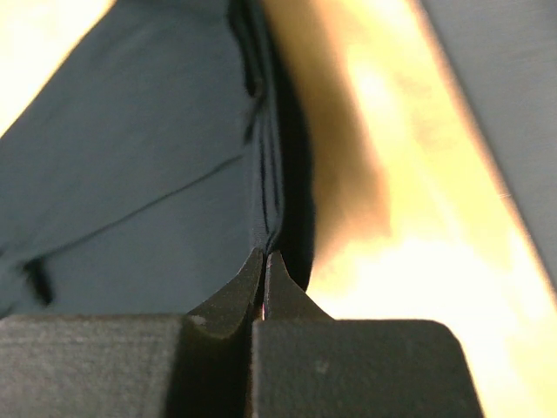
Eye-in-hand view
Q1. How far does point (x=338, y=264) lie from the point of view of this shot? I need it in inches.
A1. About 8.7 inches.

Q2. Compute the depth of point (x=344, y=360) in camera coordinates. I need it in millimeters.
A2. About 31 millimeters.

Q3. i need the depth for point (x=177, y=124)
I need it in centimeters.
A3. About 25.6 centimeters.

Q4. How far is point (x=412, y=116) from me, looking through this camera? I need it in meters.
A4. About 0.182 meters.

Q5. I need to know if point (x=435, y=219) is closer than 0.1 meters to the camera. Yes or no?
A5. No.

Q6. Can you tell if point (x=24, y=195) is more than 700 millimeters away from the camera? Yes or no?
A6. No.

